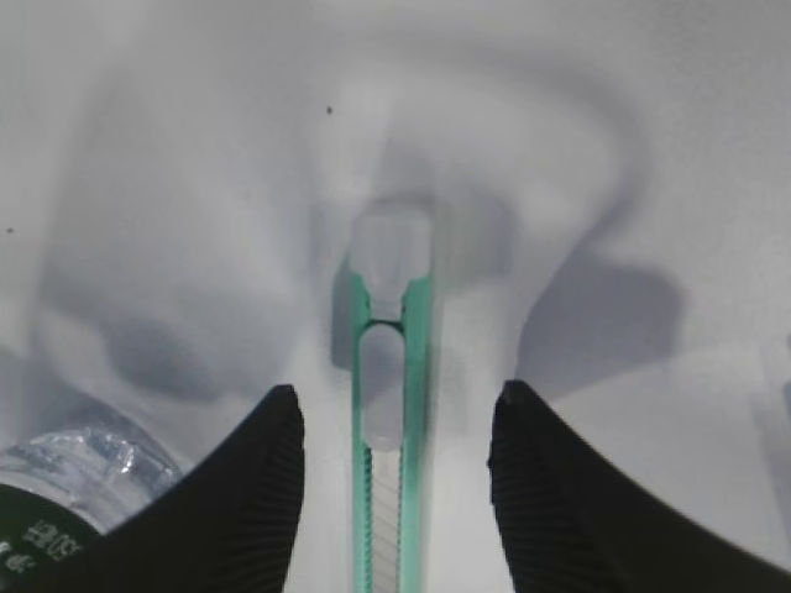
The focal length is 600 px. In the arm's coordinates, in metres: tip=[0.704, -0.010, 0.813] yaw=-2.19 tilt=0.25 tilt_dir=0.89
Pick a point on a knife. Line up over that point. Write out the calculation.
Knife: at (389, 434)
Going straight down, the gripper lands at: (393, 394)
Offset right in the picture ≈ 0.000 m
Offset up in the picture ≈ -0.010 m
Picture right, in the arm's axes = (cos(yaw), sin(yaw)) = (cos(-2.19), sin(-2.19)) = (-0.580, -0.814)
Picture up, in the arm's axes = (-sin(yaw), cos(yaw)) = (0.814, -0.580)
Move = offset right × picture right + offset up × picture up = 0.000 × (-0.580, -0.814) + (-0.010) × (0.814, -0.580) = (-0.008, 0.006) m
New position = tip + move = (0.704, -0.010) + (-0.008, 0.006) = (0.696, -0.004) m
Distance to move = √((-0.008)² + 0.006²) = 0.010 m
Lined up to begin with (within 0.02 m)? 0.010 < 0.02, so yes
